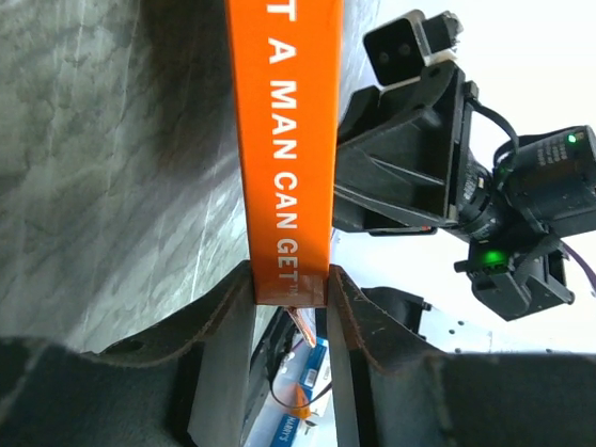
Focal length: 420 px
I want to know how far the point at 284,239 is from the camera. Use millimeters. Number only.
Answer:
124
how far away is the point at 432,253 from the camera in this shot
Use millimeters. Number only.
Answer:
775
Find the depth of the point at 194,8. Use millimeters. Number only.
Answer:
143
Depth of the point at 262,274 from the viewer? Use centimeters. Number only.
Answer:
13.3
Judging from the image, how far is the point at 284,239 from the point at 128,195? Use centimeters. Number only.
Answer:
5.5
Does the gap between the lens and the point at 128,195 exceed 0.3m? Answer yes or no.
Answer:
no
